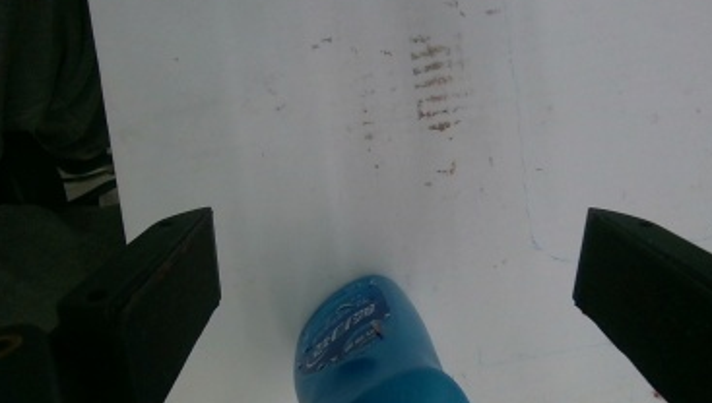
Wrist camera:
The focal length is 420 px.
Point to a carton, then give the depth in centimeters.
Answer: This image doesn't seem to have a carton in it.
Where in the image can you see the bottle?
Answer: (383, 369)
